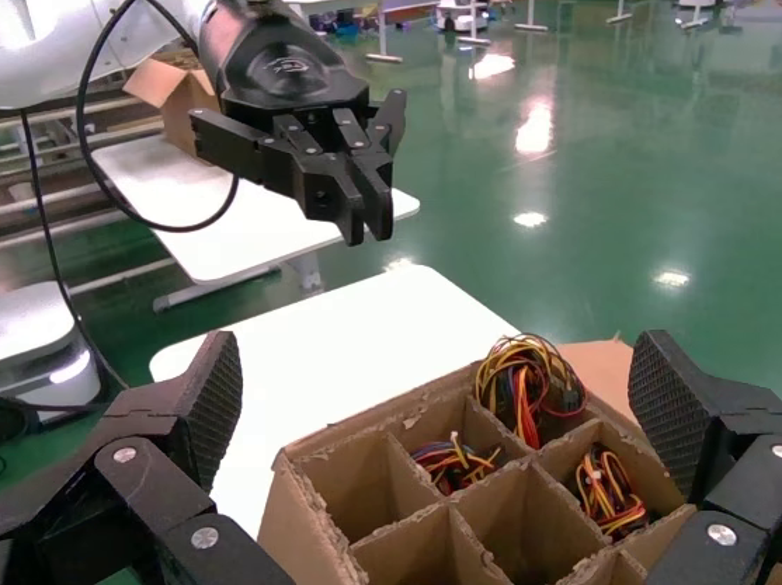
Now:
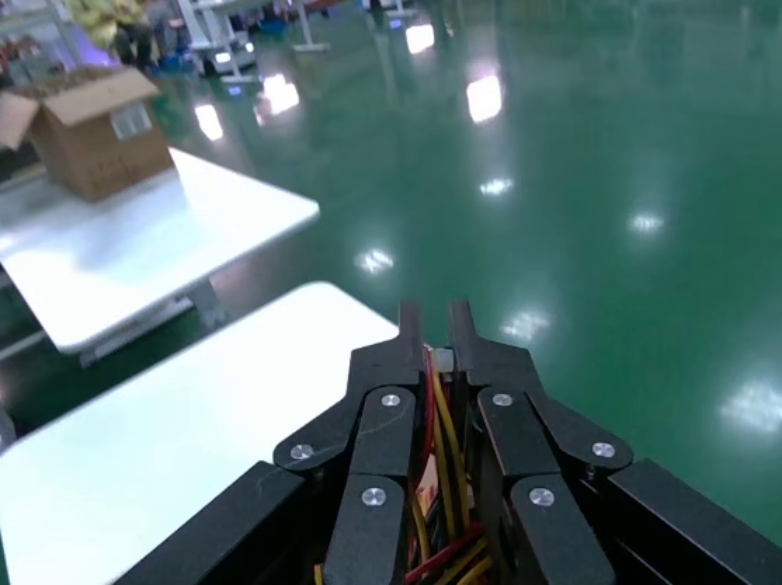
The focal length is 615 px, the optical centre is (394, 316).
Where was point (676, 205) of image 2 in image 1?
[705, 261]
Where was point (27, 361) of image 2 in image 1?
[105, 296]
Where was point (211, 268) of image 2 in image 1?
[331, 238]
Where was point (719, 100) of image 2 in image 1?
[766, 173]
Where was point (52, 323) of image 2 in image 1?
[188, 259]
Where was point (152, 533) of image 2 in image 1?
[298, 424]
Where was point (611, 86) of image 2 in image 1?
[667, 143]
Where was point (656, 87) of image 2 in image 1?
[709, 151]
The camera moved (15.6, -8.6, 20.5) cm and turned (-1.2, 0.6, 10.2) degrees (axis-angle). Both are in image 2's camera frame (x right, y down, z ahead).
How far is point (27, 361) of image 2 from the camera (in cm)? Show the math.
Match in image 1: (105, 296)
Lens distortion: small
With the camera's turn undone = (105, 296) rotated by (1.2, -0.6, -10.2) degrees = (97, 335)
Parallax in x = 97 − 27 = 70 px
Pixels from centre = 97 − 394 = -297 px
Depth = (focal length × move right − pixels from centre × move ahead) / parallax = (615 × 15.6 − (-297) × 20.5) / 70 = (9594 − (-6088.5)) / 70 = 15682.5 / 70 = 224.0 cm
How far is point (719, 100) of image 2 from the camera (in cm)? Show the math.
Match in image 1: (766, 173)
Lens distortion: small
With the camera's turn undone = (766, 173) rotated by (1.2, -0.6, -10.2) degrees = (727, 97)
Parallax in x = 727 − 719 = 8 px, too small to triangulate
Depth ≈ 293.7 cm
